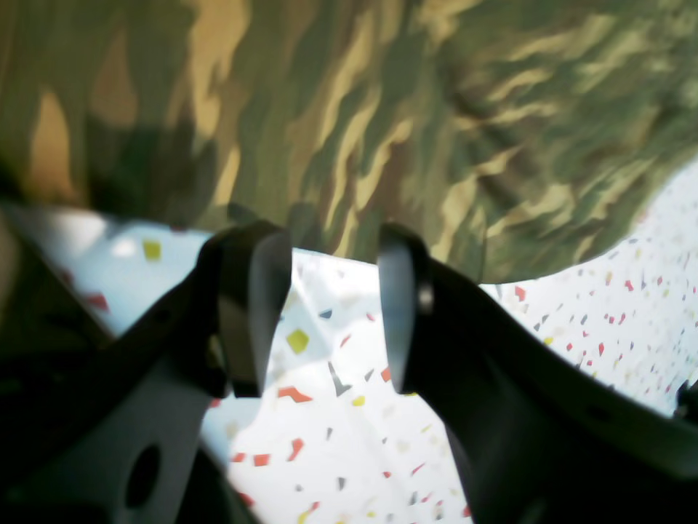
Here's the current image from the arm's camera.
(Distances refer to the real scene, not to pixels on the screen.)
- spatial distance pixel <97, 313> to pixel <476, 222>: 19.8 centimeters
- pixel <160, 227> depth value: 14.5 centimeters
- pixel <627, 343> z-depth: 40.5 centimeters
- camera depth of pixel <97, 313>: 14.0 centimeters
